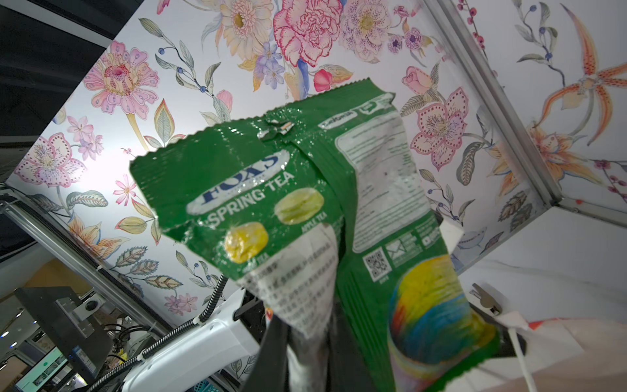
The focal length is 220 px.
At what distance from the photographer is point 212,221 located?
79 mm

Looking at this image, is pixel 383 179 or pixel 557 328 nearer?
pixel 383 179

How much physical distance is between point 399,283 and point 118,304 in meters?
0.774

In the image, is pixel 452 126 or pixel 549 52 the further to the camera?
pixel 452 126

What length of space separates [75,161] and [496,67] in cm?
97.9

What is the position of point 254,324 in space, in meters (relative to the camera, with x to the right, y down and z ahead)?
(-0.058, 0.143, 0.245)

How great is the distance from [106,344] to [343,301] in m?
0.787

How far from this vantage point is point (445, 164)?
0.550 m

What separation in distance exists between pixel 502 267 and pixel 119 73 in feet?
3.171

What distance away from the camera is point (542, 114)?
0.444 meters

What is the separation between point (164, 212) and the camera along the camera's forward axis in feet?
0.264

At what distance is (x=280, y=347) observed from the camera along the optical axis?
0.223ft

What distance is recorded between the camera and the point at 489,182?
0.563m

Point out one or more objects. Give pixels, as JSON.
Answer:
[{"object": "monitor", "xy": [44, 370]}]

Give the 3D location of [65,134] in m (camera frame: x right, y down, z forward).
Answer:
(-0.570, -0.117, 0.517)

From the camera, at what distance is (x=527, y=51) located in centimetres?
39.1

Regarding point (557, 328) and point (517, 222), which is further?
point (517, 222)

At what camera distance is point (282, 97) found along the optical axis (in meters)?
0.512
